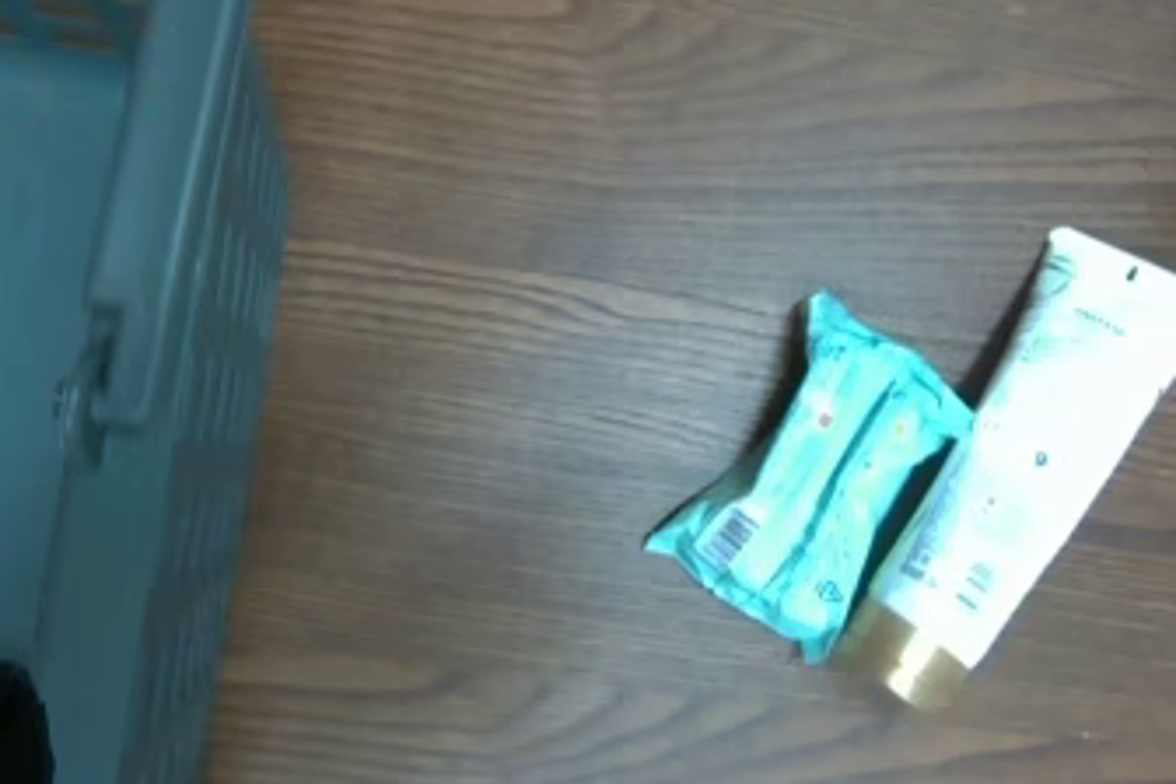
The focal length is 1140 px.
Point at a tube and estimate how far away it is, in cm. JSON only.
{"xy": [1118, 323], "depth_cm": 46.1}
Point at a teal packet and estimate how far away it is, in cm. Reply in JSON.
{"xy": [768, 537], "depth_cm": 44.2}
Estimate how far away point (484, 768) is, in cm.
44.8
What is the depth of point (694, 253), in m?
0.482
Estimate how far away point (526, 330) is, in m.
0.471
